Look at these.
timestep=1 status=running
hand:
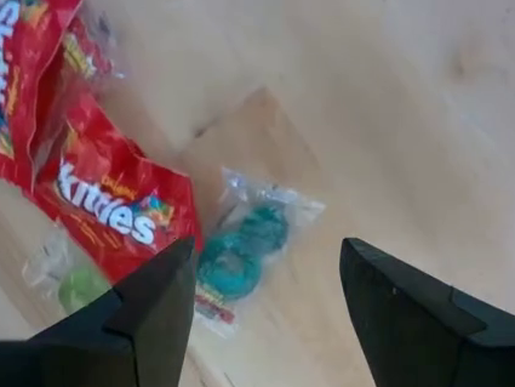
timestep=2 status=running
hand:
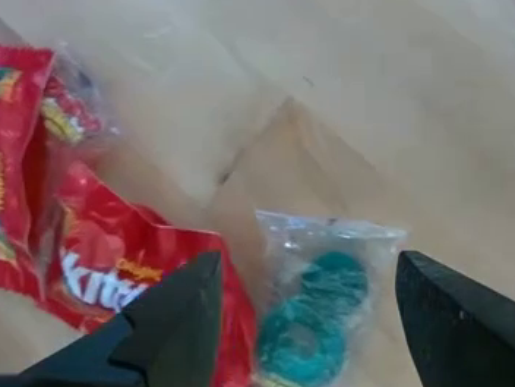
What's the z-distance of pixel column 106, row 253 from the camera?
0.143 m

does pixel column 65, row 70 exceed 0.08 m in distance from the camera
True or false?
true

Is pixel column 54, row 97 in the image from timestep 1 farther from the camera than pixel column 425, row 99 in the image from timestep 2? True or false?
true

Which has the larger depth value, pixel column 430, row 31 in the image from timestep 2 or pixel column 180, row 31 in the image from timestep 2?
pixel column 180, row 31 in the image from timestep 2

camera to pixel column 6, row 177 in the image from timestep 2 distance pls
0.157 m

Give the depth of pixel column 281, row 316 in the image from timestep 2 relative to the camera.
0.136 m

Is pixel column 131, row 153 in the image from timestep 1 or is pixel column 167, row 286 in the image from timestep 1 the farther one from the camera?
pixel column 131, row 153 in the image from timestep 1

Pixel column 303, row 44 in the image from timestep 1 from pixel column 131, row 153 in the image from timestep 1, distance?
0.075 m

